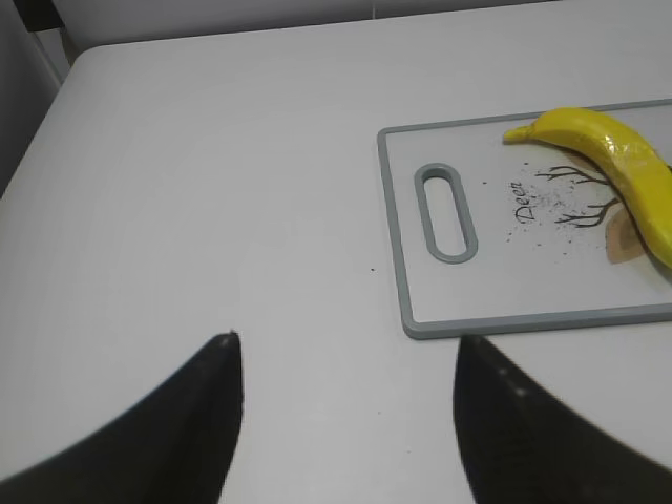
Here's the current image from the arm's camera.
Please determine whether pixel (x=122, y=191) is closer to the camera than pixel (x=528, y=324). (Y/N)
N.

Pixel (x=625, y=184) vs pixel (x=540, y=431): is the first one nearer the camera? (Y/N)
N.

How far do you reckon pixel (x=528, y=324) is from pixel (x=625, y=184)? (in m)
It's about 0.146 m.

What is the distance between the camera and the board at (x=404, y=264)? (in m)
Roughly 0.407 m from the viewpoint.

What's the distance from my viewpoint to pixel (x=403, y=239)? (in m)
Depth: 0.421 m.

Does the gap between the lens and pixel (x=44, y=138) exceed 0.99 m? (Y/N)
N.

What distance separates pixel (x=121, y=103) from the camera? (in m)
Estimated at 0.583 m.

